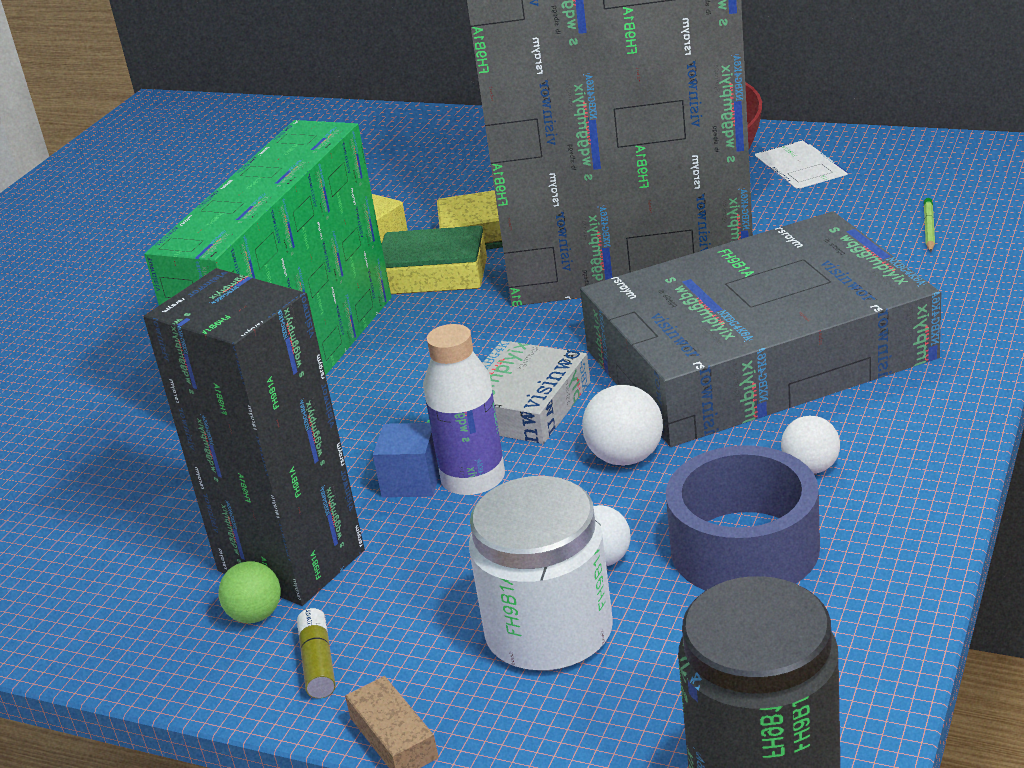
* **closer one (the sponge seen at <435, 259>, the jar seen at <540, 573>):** jar
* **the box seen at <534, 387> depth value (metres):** 1.19
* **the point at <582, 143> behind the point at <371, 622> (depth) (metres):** 0.23
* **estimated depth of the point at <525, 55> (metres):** 1.22
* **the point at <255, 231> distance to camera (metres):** 1.17
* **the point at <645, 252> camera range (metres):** 1.32
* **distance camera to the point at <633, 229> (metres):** 1.31
